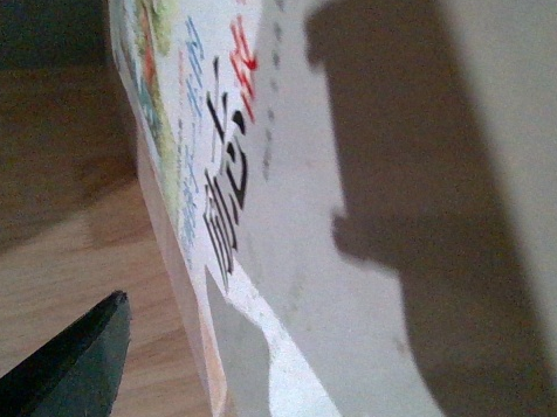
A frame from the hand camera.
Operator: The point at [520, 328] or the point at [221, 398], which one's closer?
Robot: the point at [520, 328]
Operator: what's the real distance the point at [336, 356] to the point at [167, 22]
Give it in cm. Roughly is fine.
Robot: 8cm
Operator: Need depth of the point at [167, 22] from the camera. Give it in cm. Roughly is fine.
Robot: 11cm
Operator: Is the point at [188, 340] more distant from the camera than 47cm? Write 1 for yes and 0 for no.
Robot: 0
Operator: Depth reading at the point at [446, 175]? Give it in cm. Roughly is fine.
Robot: 4cm
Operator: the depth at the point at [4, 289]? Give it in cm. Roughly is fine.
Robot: 24cm
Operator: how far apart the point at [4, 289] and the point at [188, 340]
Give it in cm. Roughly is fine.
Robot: 10cm
